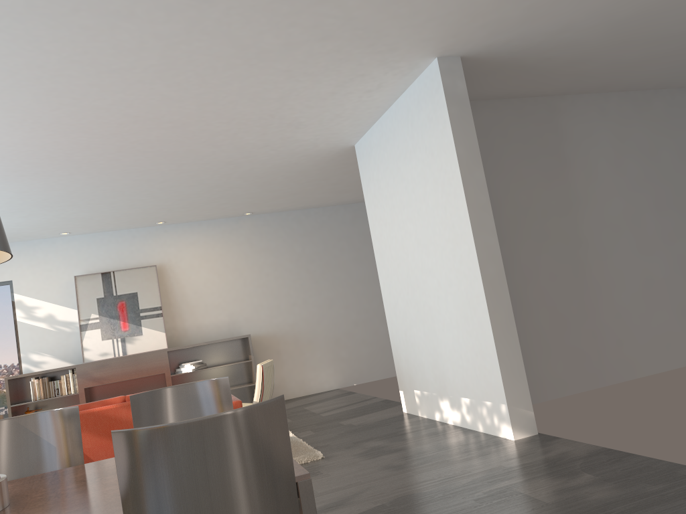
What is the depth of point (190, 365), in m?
9.00
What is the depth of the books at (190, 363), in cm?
901.1
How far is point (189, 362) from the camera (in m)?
9.00
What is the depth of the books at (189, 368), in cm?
900.6
